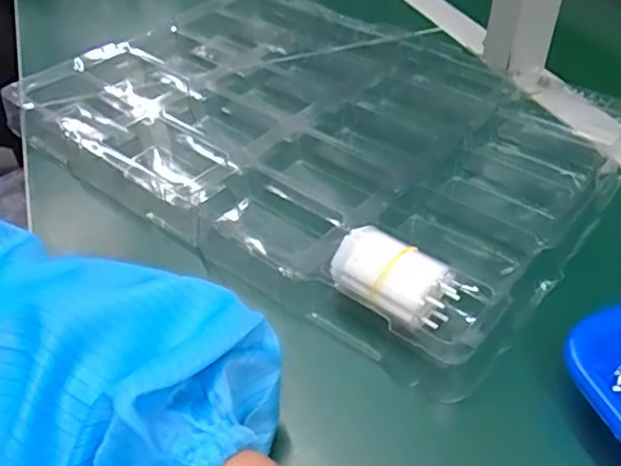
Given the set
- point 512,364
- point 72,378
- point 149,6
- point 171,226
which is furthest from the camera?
point 149,6

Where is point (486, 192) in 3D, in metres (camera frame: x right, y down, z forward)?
(0.126, -0.029, 0.432)

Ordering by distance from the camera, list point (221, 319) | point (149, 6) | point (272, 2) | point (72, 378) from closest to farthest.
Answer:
point (72, 378) < point (221, 319) < point (272, 2) < point (149, 6)

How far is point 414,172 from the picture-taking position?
41.2 cm

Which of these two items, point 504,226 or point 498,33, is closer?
point 504,226

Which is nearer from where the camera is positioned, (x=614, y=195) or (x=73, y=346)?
(x=73, y=346)

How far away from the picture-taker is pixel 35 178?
454 millimetres

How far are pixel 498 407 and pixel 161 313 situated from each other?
170mm

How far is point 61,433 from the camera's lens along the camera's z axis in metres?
0.216

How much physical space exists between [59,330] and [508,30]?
0.447 m

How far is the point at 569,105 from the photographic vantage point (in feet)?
1.705

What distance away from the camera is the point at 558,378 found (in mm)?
309

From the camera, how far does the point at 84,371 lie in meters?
0.224

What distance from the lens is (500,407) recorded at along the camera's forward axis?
0.983ft

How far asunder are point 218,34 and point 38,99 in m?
0.186

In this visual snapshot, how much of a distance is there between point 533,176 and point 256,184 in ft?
0.670

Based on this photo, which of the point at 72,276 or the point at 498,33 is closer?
the point at 72,276

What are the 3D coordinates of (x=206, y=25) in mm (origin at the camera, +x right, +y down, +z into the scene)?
(-101, -202, 594)

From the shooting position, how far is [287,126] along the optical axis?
1.483 feet

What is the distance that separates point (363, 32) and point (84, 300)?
1.438ft

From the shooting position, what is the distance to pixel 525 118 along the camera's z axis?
48.0 centimetres

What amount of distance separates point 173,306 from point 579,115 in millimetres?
408

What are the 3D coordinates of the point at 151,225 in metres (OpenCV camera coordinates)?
(-0.106, -0.005, 0.410)
